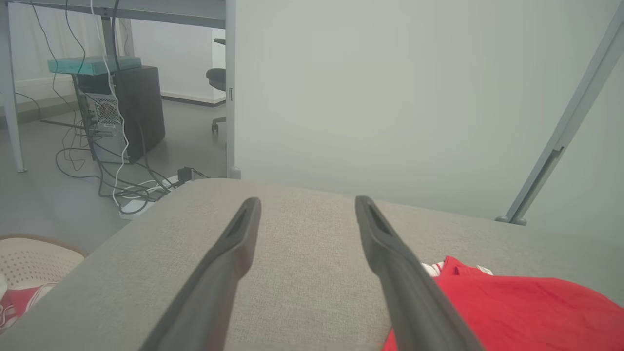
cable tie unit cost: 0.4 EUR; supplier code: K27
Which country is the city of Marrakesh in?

Marrakesh is in Morocco.

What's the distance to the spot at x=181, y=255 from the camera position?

Estimated at 30.7cm.

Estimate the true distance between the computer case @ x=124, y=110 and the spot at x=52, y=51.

It's about 162.2cm.

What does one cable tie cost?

One cable tie costs 0.4 EUR.

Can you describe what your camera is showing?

My two dark gripper fingers are over a grey-beige surface with red fabric at the lower right, a pale panel behind it, and a black computer case, tangled cables and a light-coloured basket on the left.

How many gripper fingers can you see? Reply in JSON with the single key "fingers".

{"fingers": 2}

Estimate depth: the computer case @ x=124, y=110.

Around 117.1cm.

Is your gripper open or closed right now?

My gripper is open.

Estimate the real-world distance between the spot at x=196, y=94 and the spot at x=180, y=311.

roughly 321.8cm

